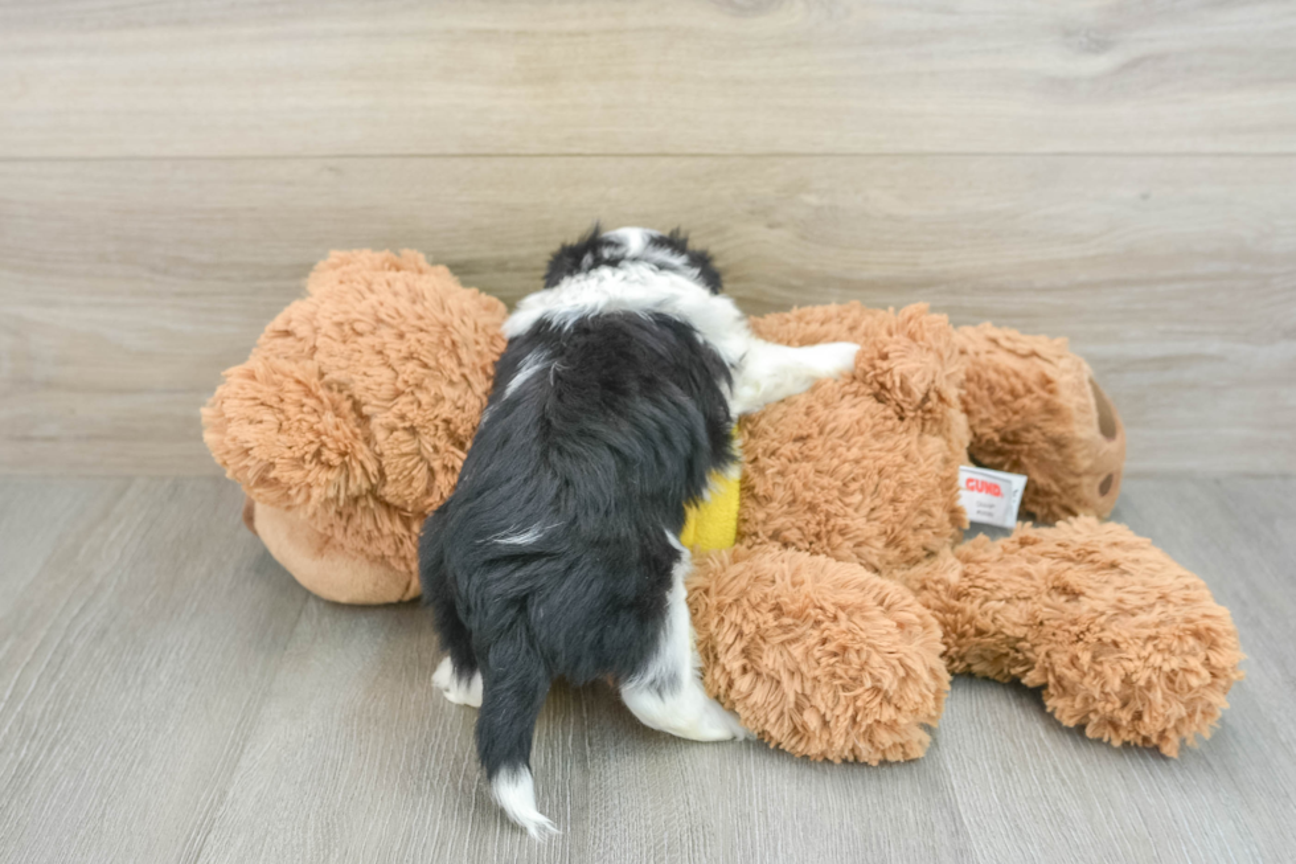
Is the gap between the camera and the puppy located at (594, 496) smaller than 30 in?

Yes.

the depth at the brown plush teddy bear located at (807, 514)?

21.8 in.

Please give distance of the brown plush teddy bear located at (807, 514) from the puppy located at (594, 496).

4.8 in.

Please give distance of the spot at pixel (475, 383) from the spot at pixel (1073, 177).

13.3 in.

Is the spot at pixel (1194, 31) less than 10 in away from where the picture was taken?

No.

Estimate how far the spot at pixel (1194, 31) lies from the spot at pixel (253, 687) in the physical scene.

22.4 in.

